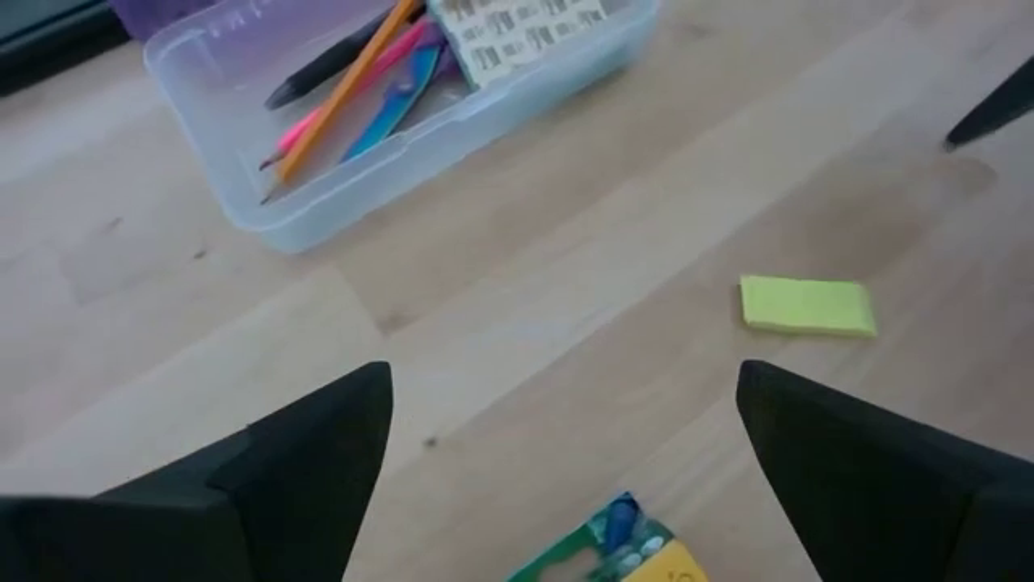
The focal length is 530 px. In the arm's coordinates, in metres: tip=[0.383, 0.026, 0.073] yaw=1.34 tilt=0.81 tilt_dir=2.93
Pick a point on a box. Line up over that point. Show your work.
Box: pixel (223, 55)
Going straight down, the gripper lands at: (556, 454)
Gap right in the image ≈ -0.158 m
Gap up in the image ≈ 0.188 m
Image right, in the arm's axes = (cos(yaw), sin(yaw)) = (cos(1.34), sin(1.34)) = (0.229, 0.973)
Image up, in the arm's axes = (-sin(yaw), cos(yaw)) = (-0.973, 0.229)
Move = gap right × image right + gap up × image up = -0.158 × (0.229, 0.973) + 0.188 × (-0.973, 0.229) = (-0.219, -0.111) m
Goal = tip + move = (0.383, 0.026) + (-0.219, -0.111) = (0.164, -0.085) m
Length of the move = √((-0.219)² + (-0.111)²) = 0.246 m
Lined up before moving (within 0.02 m)? 0.246 ≥ 0.02, so no
